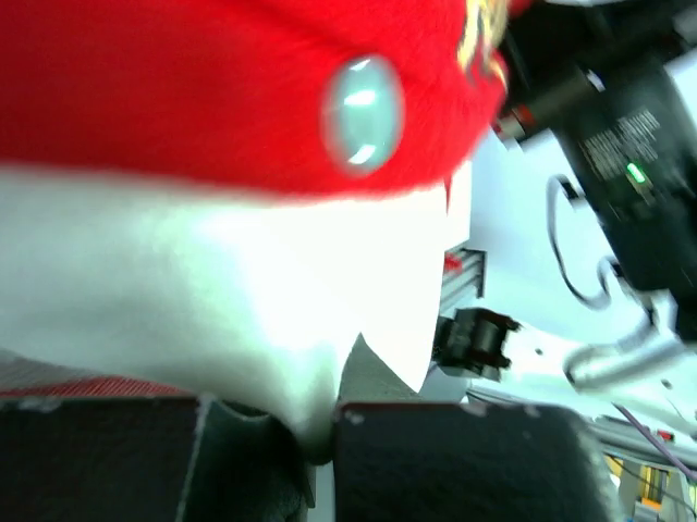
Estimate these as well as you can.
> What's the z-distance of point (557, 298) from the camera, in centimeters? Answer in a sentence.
The z-distance from the camera to point (557, 298) is 77.5 cm.
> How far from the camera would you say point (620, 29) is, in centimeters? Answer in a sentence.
Along the camera's viewing axis, point (620, 29) is 19.3 cm out.
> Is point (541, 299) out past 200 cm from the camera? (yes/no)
no
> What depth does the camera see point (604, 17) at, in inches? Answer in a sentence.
The camera sees point (604, 17) at a depth of 7.7 in.
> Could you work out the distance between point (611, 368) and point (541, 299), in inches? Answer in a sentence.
The distance from point (611, 368) to point (541, 299) is 14.2 in.
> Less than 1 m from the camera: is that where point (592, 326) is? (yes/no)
yes
